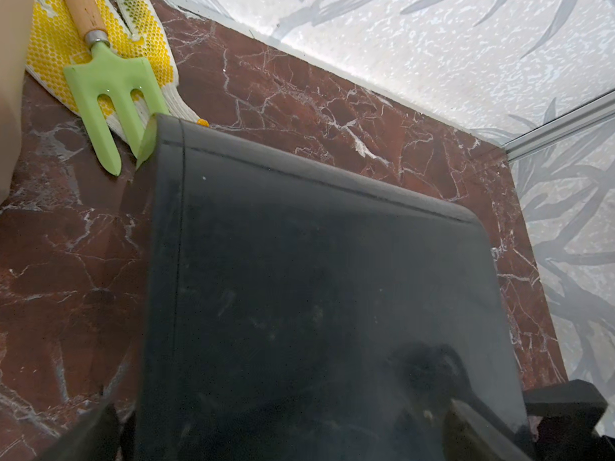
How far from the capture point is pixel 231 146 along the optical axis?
0.389 ft

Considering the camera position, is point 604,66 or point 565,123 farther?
point 565,123

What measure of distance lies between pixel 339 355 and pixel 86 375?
199 mm

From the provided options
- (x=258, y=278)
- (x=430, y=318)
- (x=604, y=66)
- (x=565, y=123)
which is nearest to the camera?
(x=258, y=278)

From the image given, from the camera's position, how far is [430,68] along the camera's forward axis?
1.806ft

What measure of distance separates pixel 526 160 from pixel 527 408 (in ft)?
2.37

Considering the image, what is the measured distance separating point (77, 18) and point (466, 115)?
0.65m

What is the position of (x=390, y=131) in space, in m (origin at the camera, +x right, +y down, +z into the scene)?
(0.121, -0.138, 0.516)

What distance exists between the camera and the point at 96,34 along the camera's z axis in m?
0.27

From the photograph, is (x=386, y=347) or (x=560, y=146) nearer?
(x=386, y=347)

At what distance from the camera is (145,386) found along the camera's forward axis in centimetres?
8.1

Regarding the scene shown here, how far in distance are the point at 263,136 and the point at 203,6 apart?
0.17 metres

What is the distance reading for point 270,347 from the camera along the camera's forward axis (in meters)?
0.10

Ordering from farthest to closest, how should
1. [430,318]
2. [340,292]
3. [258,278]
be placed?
[430,318], [340,292], [258,278]

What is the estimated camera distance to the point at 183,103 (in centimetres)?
31.2

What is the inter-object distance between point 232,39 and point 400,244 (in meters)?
0.33

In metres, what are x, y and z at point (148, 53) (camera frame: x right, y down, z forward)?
(-0.148, -0.153, 0.298)

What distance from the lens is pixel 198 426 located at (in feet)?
0.28

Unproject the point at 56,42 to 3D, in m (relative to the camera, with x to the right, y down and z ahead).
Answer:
(-0.204, -0.143, 0.254)

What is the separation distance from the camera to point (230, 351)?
0.314ft

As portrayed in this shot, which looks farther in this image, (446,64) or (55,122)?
(446,64)

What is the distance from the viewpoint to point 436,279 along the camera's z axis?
0.17 meters

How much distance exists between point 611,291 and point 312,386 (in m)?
0.77
